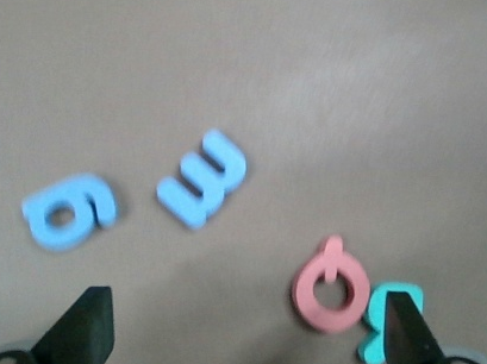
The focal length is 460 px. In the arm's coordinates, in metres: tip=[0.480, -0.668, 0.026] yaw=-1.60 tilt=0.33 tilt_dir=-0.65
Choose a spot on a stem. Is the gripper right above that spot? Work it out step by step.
Stem: pixel (332, 256)
Spot straight below the gripper: (239, 300)
Gap right in the picture: about 0.040 m
Gap up in the picture: about 0.017 m
Picture right, in the arm's axes = (cos(yaw), sin(yaw)) = (cos(-1.60), sin(-1.60)) = (-0.029, -1.000)
Picture up, in the arm's axes = (-sin(yaw), cos(yaw)) = (1.000, -0.029)
Move = gap right * picture right + gap up * picture up = 0.040 * (-0.029, -1.000) + 0.017 * (1.000, -0.029) = (0.016, -0.040) m
New position = tip + move = (0.480, -0.668) + (0.016, -0.040) = (0.496, -0.708) m
Distance to move = sqrt(0.016^2 + (-0.040)^2) = 0.043 m
Lined up (within 0.02 m)? 0.043 >= 0.02, so no
